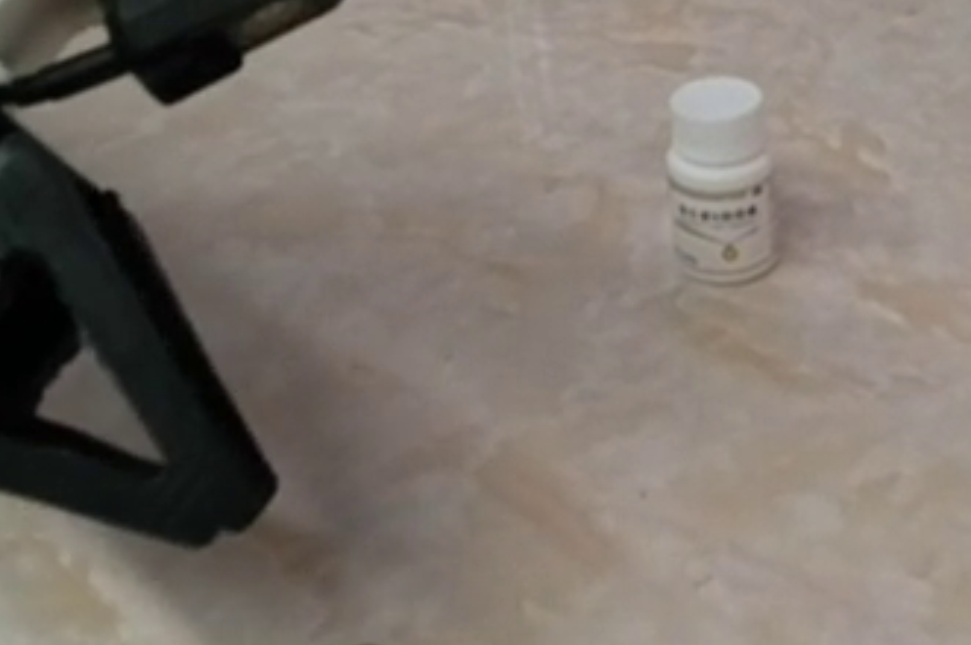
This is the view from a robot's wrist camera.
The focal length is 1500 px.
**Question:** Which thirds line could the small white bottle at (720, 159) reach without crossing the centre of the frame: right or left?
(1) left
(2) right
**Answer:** 2

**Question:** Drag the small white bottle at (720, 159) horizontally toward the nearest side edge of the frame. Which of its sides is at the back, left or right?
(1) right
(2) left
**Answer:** 2

